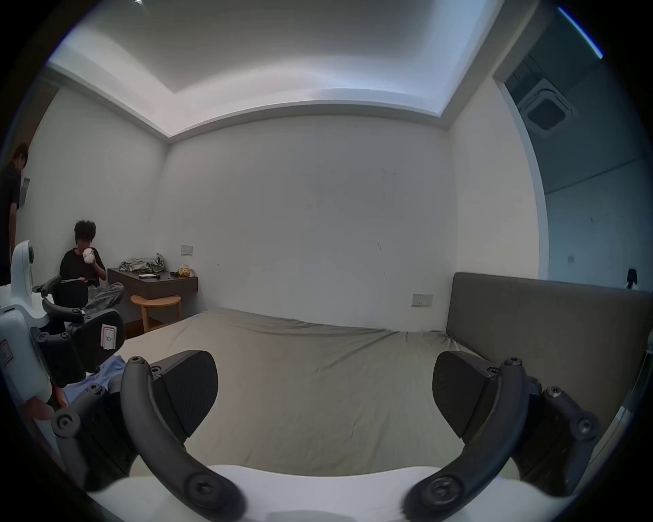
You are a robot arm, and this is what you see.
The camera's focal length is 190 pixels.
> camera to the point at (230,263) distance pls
156.1cm.
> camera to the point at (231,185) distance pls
156.4cm.
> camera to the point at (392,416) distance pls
50.5cm.
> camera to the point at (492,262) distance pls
92.3cm.
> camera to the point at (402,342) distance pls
117.5cm.
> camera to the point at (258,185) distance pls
153.5cm.
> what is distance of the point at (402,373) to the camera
79.7cm.
